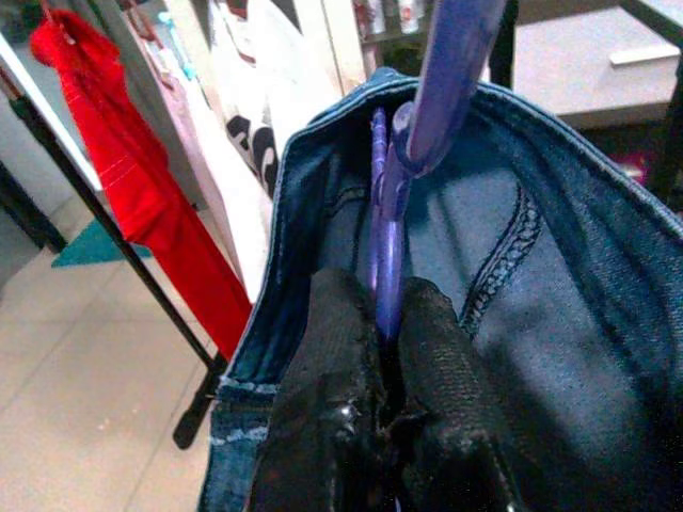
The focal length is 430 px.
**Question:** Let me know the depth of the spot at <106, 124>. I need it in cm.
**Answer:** ~48.6 centimetres

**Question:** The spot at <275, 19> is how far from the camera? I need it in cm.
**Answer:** ~42.1 centimetres

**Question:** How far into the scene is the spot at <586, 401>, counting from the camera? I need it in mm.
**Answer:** ~128 millimetres

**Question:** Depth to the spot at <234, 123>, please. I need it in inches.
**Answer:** ~21.7 inches

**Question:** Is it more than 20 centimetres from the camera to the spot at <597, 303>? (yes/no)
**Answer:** No

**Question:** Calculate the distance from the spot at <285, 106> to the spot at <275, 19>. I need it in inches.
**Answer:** ~3.5 inches

